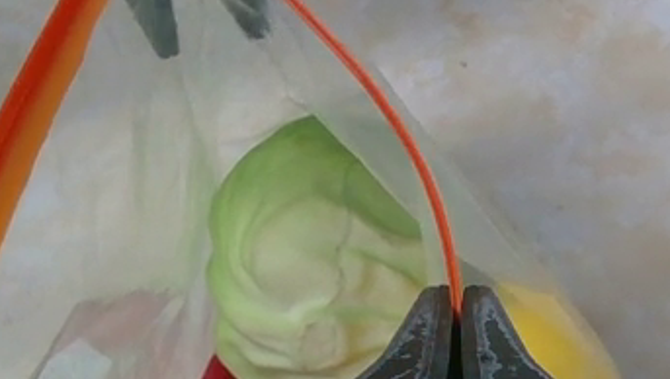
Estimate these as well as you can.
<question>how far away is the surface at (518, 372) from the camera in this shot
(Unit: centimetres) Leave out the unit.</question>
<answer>10.1</answer>
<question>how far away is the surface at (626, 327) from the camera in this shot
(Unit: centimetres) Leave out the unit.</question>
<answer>33.5</answer>
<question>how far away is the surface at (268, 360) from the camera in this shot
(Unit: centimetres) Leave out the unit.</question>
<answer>25.5</answer>
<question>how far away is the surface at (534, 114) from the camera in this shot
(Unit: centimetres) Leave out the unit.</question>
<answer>39.9</answer>
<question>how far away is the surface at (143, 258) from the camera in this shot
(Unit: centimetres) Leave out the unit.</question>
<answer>43.5</answer>
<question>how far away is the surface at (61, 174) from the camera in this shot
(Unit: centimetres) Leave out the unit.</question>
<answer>48.6</answer>
